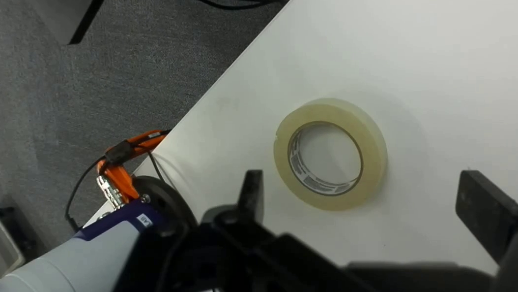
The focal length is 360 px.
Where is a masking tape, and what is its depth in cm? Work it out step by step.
Position in the image: (324, 113)
Endpoints: (309, 103), (352, 208)
Size in pixels = sqrt((352 - 309)^2 + (208 - 103)^2) = 113 px
Actual size: about 11.9 cm
Depth = focal length * actual size / size in pixels = 360 * 11.9 / 113 = 37.9 cm
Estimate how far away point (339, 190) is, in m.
0.388
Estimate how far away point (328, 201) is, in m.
0.390
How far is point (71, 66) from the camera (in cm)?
171.0
